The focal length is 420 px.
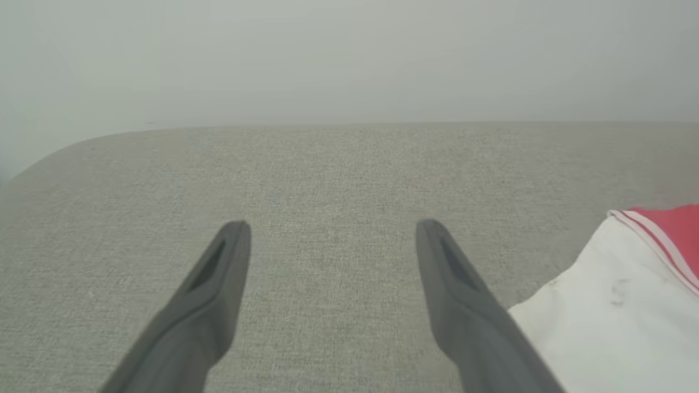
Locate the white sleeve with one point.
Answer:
[668, 372]

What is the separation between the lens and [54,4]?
569mm

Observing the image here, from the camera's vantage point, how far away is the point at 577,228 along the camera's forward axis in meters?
0.27

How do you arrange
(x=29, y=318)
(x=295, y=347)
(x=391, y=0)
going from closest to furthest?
(x=295, y=347), (x=29, y=318), (x=391, y=0)

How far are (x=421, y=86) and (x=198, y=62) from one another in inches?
12.59

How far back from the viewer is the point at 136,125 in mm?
665

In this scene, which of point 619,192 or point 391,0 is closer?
point 619,192

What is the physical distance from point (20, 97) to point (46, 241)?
50.9 centimetres

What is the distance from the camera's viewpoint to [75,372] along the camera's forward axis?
205 millimetres

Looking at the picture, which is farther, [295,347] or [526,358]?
[295,347]

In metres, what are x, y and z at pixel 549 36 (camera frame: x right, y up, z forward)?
(0.257, 0.207, 0.542)

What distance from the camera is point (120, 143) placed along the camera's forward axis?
1.461 feet

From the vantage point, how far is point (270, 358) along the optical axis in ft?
0.67

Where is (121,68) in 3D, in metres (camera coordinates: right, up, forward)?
(-0.338, 0.189, 0.615)

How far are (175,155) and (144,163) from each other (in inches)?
1.12

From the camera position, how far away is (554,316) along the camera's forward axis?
213 mm

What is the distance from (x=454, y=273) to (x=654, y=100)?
2.132 ft

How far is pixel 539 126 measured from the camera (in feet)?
1.37
